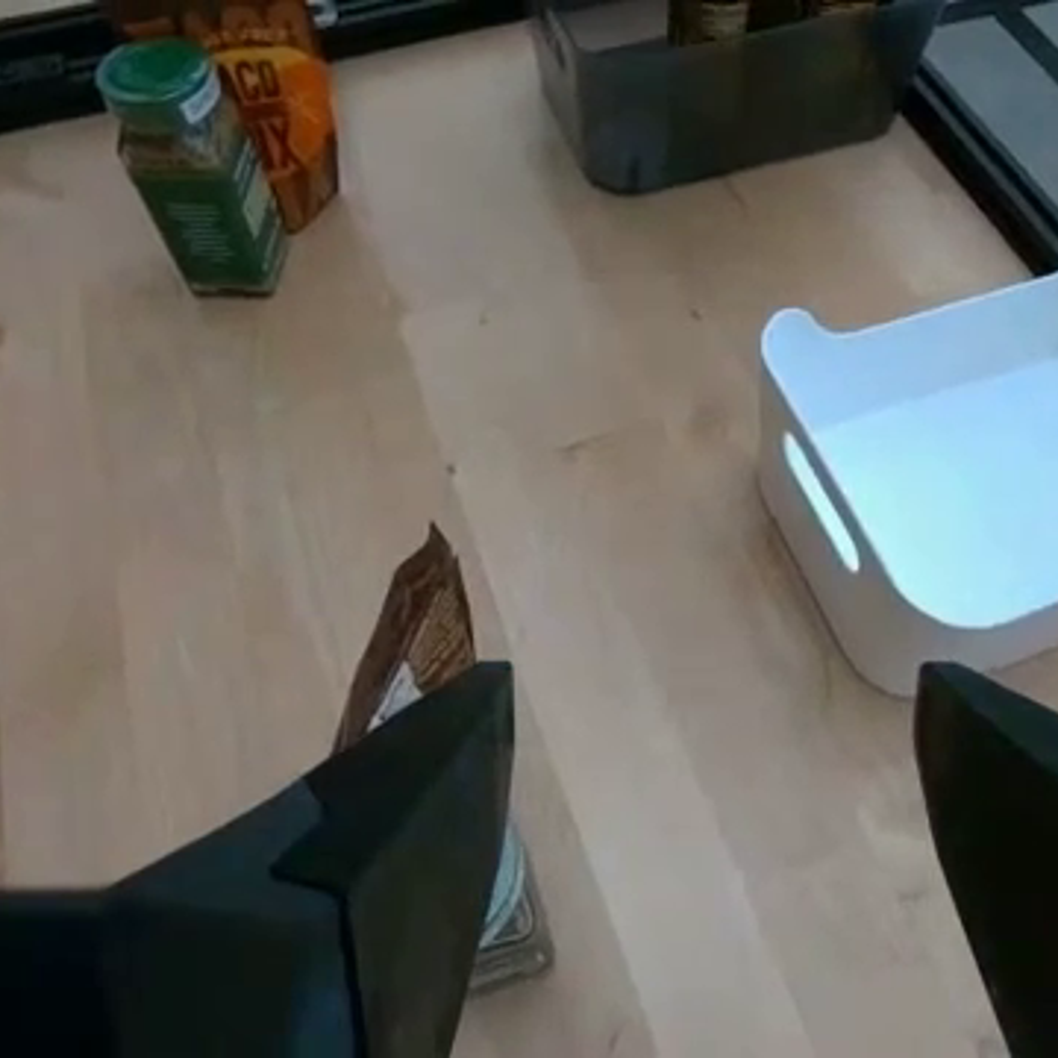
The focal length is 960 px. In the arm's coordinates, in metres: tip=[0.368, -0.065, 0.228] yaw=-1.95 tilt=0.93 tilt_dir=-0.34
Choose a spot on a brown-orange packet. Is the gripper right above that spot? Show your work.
Brown-orange packet: at (418, 648)
Spot straight below the gripper: (693, 982)
Gap right in the image ~ -0.073 m
Gap up in the image ~ 0.069 m
Image right, in the arm's axes = (cos(yaw), sin(yaw)) = (cos(-1.95), sin(-1.95)) = (-0.370, -0.929)
Image up, in the arm's axes = (-sin(yaw), cos(yaw)) = (0.929, -0.370)
Move = gap right * image right + gap up * image up = -0.073 * (-0.370, -0.929) + 0.069 * (0.929, -0.370) = (0.091, 0.042) m
New position = tip + move = (0.368, -0.065) + (0.091, 0.042) = (0.459, -0.023) m
Distance to move = sqrt(0.091**2 + 0.042**2) = 0.100 m
Lined up (within 0.02 m)? 0.100 >= 0.02, so no
